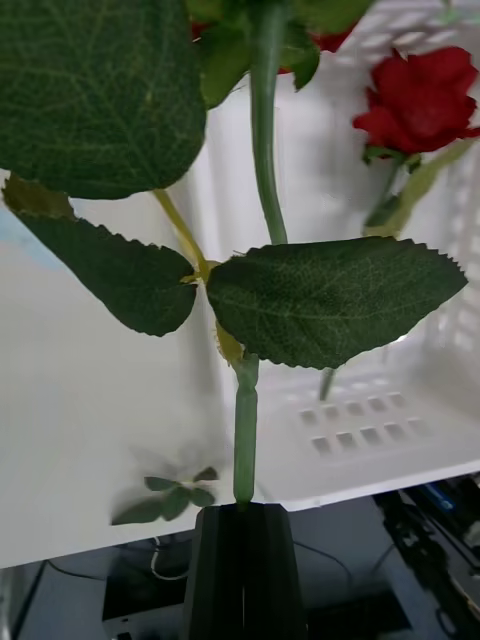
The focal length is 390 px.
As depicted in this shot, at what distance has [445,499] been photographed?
59.7 cm

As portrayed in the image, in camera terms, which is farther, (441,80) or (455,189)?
(455,189)

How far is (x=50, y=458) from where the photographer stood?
1.346 ft

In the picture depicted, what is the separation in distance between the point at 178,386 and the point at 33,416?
0.145 meters

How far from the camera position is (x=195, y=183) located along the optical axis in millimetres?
285

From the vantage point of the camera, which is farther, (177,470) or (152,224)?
(177,470)

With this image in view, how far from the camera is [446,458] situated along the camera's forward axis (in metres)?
0.351

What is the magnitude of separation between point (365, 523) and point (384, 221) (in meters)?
1.724

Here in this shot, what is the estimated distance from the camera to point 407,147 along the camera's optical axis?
0.295 meters

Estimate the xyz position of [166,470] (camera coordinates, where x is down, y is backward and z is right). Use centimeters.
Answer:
(16.9, -44.4, -7.8)

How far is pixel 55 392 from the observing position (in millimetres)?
378

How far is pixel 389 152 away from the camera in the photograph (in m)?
0.304

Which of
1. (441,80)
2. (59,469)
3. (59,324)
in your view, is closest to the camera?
(441,80)

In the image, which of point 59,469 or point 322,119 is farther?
point 59,469

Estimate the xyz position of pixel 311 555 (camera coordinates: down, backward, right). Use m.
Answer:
(1.017, -1.692, 0.332)

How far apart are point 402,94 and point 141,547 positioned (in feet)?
5.762

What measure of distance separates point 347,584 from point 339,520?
45.0 cm

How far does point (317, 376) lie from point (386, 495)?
339mm

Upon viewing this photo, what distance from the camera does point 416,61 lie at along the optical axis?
279 mm

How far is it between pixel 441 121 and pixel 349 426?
0.910ft

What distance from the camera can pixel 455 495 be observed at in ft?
1.960

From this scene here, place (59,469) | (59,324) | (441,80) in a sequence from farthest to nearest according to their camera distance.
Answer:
(59,469)
(59,324)
(441,80)

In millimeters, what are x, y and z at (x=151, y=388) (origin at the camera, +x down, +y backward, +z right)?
(67, -394, -84)
